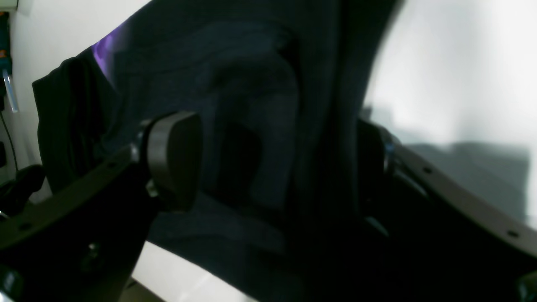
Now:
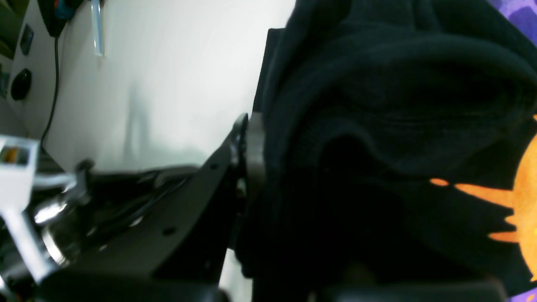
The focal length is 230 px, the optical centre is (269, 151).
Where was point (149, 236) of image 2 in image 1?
on the gripper
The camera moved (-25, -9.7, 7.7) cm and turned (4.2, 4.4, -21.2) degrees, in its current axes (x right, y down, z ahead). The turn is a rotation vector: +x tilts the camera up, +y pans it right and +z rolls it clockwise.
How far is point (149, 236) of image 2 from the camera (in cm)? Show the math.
In image 1: it moves with the camera, so can't triangulate
Depth by eye ≈ 5.5 cm
